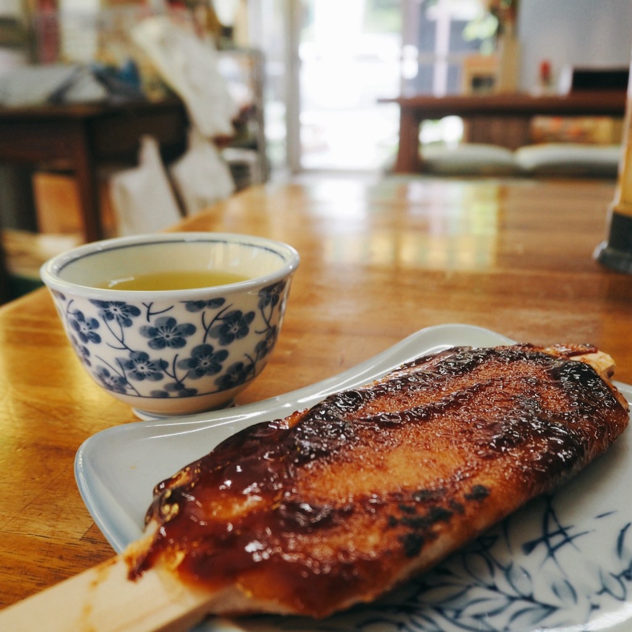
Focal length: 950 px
grip width for the blue and white teacup @ column 173, row 321:
8 centimetres
the blue and white teacup @ column 173, row 321 camera range:
33 centimetres
